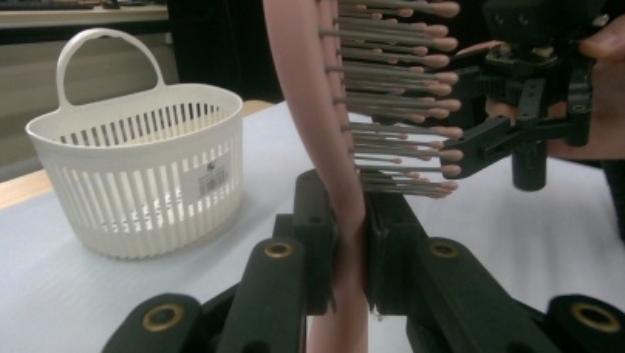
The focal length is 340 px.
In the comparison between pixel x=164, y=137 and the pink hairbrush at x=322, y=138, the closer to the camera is the pink hairbrush at x=322, y=138.
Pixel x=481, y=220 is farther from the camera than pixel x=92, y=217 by 9.9 cm.
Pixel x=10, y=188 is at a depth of 37.1 cm.
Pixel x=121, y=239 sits 24.7 cm from the camera.
